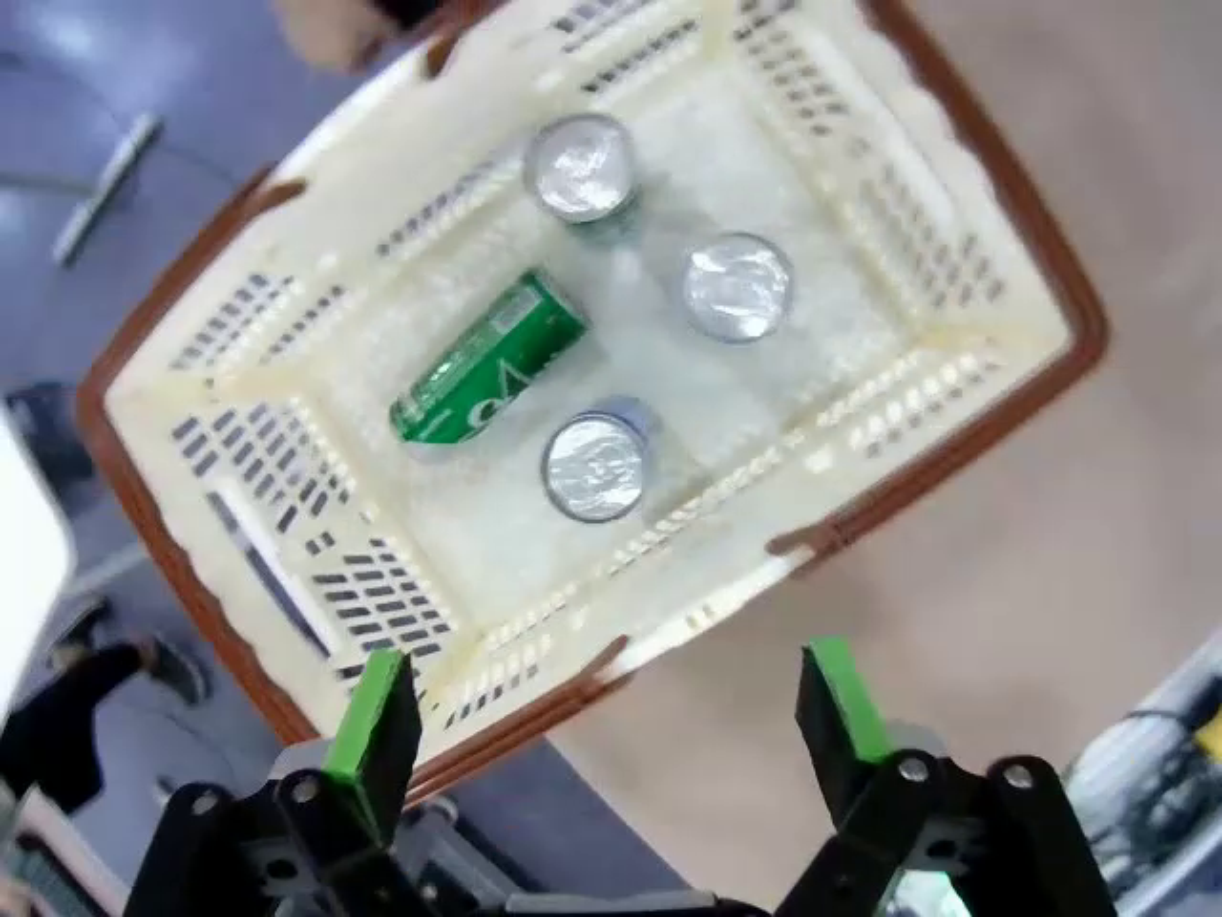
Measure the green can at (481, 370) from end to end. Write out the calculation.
Physical span: about 12.3 cm
Opposite edges: (409, 440), (558, 298)
Span in the image = sqrt((558 - 409)^2 + (440 - 298)^2) = 206 px
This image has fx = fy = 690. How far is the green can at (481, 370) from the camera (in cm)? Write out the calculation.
Depth = focal length * physical span / span in the image = 690 * 12.3 / 206 = 41.2 cm
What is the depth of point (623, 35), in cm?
30.4
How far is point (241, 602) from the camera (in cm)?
29.2
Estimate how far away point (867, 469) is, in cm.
25.9
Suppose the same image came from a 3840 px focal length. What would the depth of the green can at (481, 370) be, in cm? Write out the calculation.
Depth = focal length * physical span / span in the image = 3840 * 12.3 / 206 = 229.3 cm
